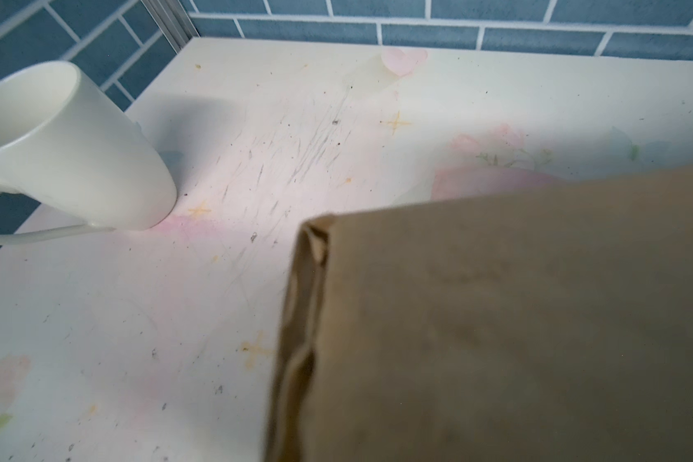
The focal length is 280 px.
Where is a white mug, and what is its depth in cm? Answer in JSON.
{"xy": [67, 147], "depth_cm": 17.1}
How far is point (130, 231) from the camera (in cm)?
25.2
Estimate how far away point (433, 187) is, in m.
0.230
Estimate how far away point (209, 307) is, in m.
0.208
